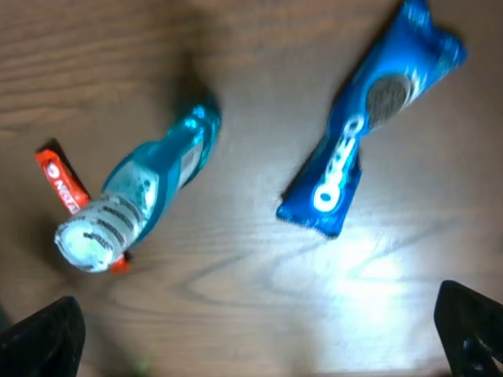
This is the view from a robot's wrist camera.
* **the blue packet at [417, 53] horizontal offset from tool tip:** 113 millimetres to the right
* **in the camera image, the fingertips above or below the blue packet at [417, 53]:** Below
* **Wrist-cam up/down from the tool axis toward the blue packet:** Up
